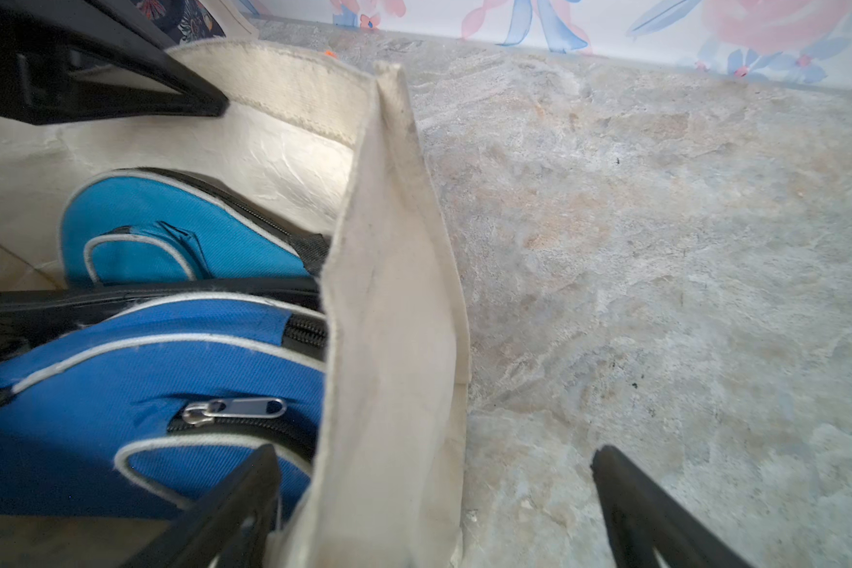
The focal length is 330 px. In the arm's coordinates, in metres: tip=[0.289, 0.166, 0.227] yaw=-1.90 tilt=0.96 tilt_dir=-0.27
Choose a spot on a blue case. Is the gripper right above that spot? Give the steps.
Blue case: at (108, 407)
Spot straight below the gripper: (466, 463)
Offset right in the picture ≈ -0.151 m
Offset up in the picture ≈ 0.019 m
Picture right, in the arm's axes = (cos(yaw), sin(yaw)) = (cos(-1.90), sin(-1.90)) = (-0.323, -0.946)
Picture up, in the arm's axes = (-sin(yaw), cos(yaw)) = (0.946, -0.323)
Move = offset right × picture right + offset up × picture up = -0.151 × (-0.323, -0.946) + 0.019 × (0.946, -0.323) = (0.067, 0.137) m
New position = tip + move = (0.289, 0.166) + (0.067, 0.137) = (0.356, 0.303) m
Distance to move = √(0.067² + 0.137²) = 0.153 m
Lined up (within 0.02 m)? 0.153 ≥ 0.02, so no
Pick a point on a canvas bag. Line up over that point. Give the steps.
Canvas bag: at (312, 148)
Spot straight below the gripper: (466, 463)
Offset right in the picture ≈ -0.065 m
Offset up in the picture ≈ 0.123 m
Picture right, in the arm's axes = (cos(yaw), sin(yaw)) = (cos(-1.90), sin(-1.90)) = (-0.323, -0.946)
Picture up, in the arm's axes = (-sin(yaw), cos(yaw)) = (0.946, -0.323)
Move = offset right × picture right + offset up × picture up = -0.065 × (-0.323, -0.946) + 0.123 × (0.946, -0.323) = (0.137, 0.022) m
New position = tip + move = (0.289, 0.166) + (0.137, 0.022) = (0.426, 0.188) m
Distance to move = √(0.137² + 0.022²) = 0.139 m
Lined up before the move (within 0.02 m)? 0.139 ≥ 0.02, so no
